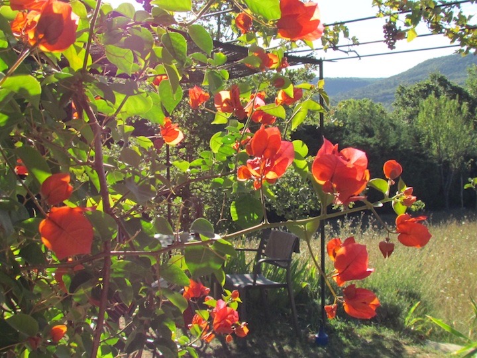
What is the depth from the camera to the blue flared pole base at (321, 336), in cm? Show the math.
Opposite edges: (321, 327), (321, 345)
True size parallel to the image plane ≈ 12.5 cm
Size in pixels = 345 - 327 = 18 px
Focal length ≈ 500 px
Distance from the camera = focal length · true size / size in pixels = 500 · 12.5 / 18 = 347.2 cm
